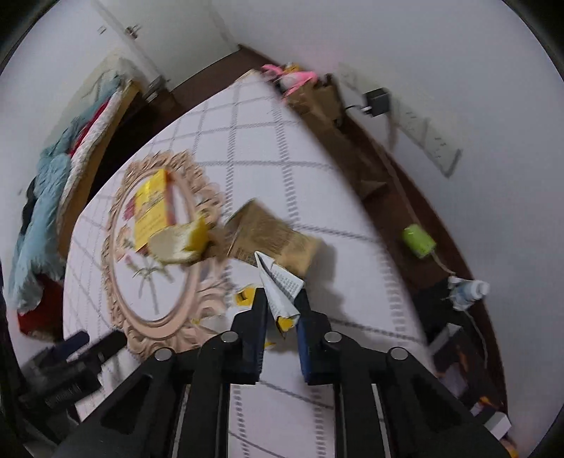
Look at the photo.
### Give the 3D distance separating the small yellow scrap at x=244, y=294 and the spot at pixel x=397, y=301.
10.2 cm.

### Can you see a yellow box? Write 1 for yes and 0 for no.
1

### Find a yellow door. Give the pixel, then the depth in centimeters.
No yellow door visible.

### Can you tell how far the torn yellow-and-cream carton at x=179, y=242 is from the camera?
16.6 cm.

